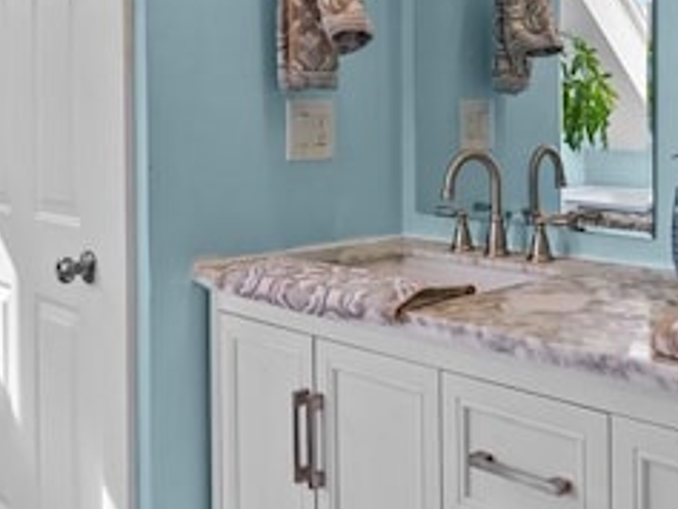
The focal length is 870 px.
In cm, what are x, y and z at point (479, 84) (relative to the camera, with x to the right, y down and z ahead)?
(33, -40, 198)

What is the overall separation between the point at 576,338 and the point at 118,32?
1.08 meters

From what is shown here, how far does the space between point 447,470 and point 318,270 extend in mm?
422

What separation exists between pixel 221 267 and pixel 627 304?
79 centimetres

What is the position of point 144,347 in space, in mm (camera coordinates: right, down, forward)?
(-373, 169, 1810)

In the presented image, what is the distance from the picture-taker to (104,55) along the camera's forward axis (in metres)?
1.80

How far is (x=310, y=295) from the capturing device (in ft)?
5.12

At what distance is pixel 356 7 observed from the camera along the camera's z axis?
1759mm

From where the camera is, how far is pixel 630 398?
1.15 meters

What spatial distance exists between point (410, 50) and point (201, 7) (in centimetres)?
58

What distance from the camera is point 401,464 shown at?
4.85ft

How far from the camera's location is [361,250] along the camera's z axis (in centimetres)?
206

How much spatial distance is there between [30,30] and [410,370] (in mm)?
1286

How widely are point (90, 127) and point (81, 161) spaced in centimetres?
8

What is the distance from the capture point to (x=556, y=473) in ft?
4.11

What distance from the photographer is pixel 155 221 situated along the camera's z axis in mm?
1770

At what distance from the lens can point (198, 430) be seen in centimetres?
189

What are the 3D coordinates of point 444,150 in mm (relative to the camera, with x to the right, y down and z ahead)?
(257, -254, 2065)
